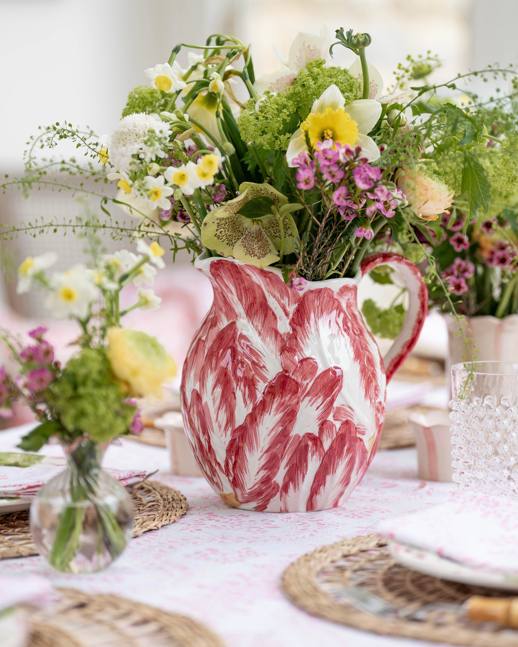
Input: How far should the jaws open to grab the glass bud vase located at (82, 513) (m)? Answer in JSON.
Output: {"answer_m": 0.074}
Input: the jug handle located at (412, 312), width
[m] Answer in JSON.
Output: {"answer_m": 0.070}
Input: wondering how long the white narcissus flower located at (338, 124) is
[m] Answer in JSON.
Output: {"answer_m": 0.073}
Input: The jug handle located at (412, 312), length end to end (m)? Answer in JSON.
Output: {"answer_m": 0.123}
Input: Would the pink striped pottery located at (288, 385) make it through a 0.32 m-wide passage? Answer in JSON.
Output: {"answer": true}
